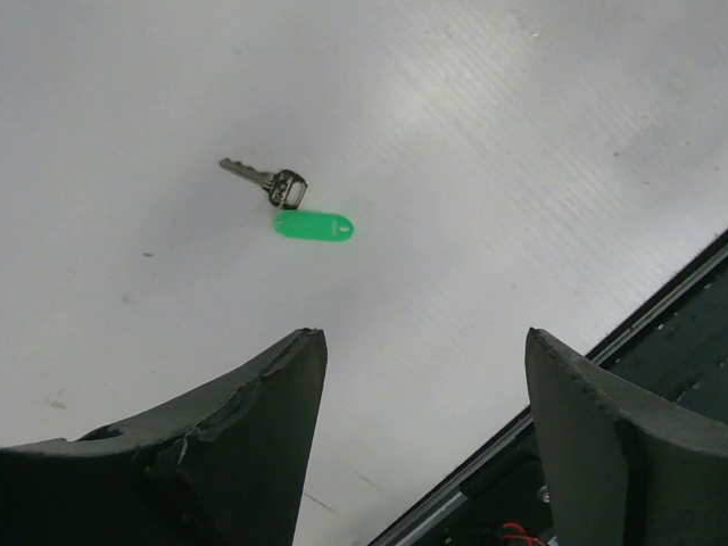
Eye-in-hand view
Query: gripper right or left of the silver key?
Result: right
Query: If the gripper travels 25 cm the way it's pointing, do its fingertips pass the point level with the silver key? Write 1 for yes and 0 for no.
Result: 1
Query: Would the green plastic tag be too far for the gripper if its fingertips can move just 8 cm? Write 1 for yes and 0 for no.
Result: 1
